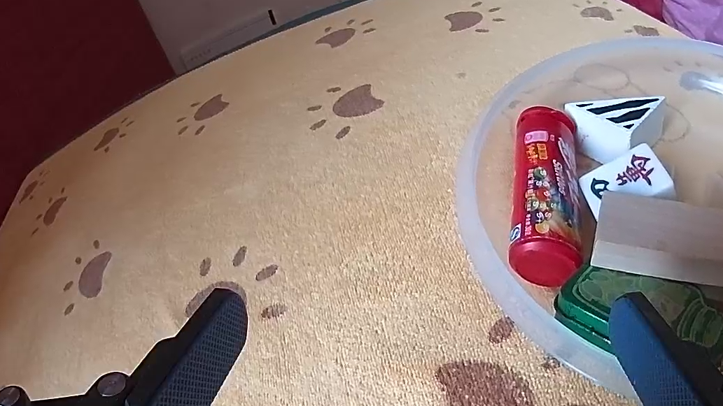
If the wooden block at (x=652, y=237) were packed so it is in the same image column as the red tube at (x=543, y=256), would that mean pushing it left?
Yes

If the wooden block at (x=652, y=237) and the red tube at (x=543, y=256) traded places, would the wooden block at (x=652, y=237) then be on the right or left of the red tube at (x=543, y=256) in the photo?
Left

